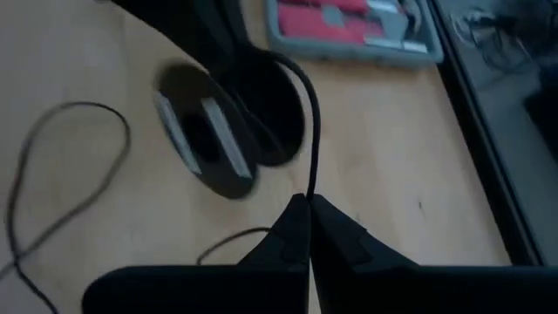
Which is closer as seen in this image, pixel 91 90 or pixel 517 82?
pixel 91 90

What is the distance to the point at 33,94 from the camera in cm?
21.0

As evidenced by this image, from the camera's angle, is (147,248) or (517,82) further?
(517,82)

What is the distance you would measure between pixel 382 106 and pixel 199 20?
9.08 inches

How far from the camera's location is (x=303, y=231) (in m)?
0.07

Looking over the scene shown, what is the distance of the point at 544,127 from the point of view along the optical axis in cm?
155.5

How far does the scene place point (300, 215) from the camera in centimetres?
8.4

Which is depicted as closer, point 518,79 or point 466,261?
point 466,261

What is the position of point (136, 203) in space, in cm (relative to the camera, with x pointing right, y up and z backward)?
(-10.6, -3.3, -20.6)

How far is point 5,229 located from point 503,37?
7.934 feet

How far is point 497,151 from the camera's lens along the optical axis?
0.999 feet

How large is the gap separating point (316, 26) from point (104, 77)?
196mm

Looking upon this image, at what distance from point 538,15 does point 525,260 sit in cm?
239.6

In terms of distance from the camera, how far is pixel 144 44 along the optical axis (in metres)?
0.25

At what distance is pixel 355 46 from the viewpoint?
0.28m

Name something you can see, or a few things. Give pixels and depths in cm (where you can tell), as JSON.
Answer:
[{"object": "cord", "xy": [315, 148]}, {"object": "spool", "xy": [262, 114], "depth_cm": 13.8}]

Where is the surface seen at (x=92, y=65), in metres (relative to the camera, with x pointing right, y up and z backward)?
(-0.154, 0.075, -0.229)

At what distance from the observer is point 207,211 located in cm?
21.9
